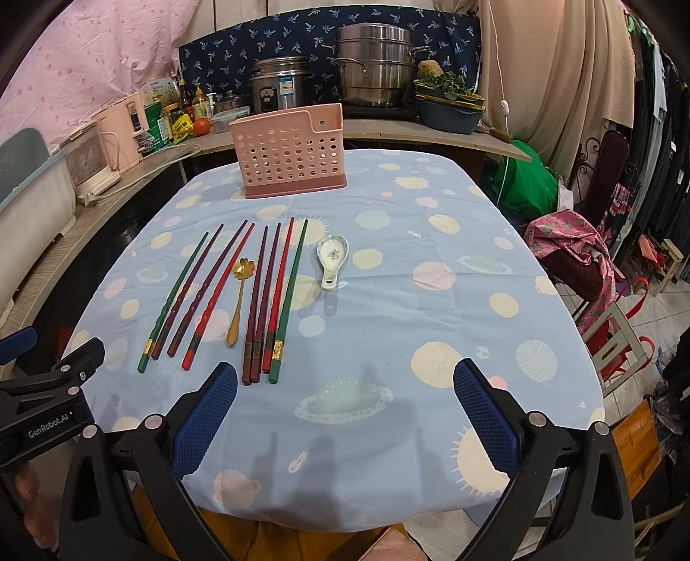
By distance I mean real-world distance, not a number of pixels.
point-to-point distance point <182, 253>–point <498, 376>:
42.5 centimeters
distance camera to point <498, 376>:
19.9 centimeters
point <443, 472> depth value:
15.0 centimeters
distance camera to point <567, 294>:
118.0 centimeters
